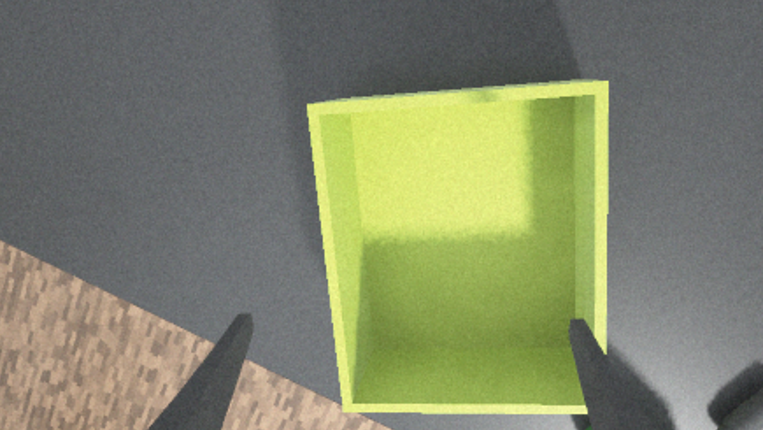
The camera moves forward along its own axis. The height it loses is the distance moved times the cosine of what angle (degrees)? 17°.
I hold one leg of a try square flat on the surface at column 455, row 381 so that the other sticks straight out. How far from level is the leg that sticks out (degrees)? 0°.
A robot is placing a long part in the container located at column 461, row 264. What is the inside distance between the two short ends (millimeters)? 97 millimeters.
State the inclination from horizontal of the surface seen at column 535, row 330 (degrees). 0°.
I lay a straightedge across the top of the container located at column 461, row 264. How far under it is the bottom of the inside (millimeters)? 40 millimeters.
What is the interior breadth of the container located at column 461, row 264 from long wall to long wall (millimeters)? 80 millimeters.
